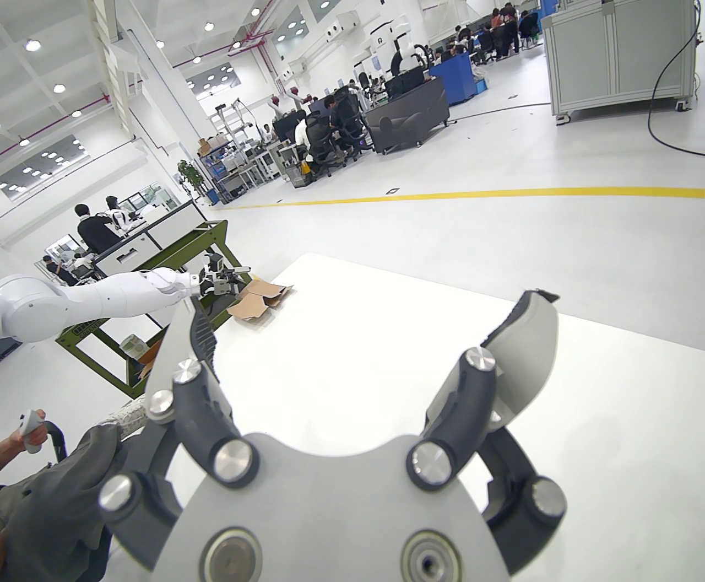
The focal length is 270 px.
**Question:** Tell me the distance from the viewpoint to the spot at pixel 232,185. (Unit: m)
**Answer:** 3.83 meters

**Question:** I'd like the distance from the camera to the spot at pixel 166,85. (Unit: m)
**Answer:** 3.23 meters

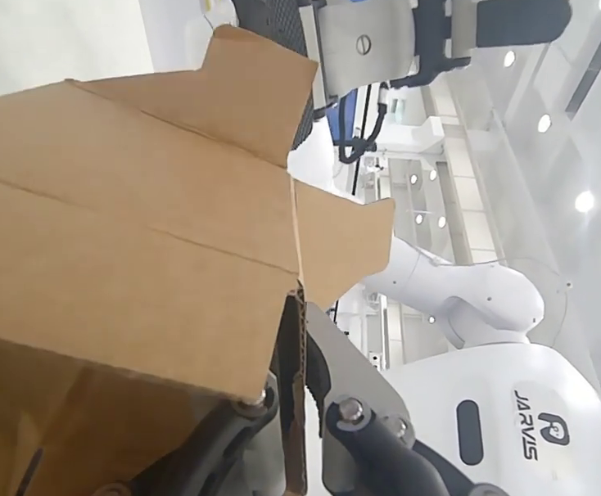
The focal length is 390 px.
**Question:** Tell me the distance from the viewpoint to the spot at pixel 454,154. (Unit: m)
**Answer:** 6.51 meters

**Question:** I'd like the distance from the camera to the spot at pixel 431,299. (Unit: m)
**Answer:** 0.58 meters

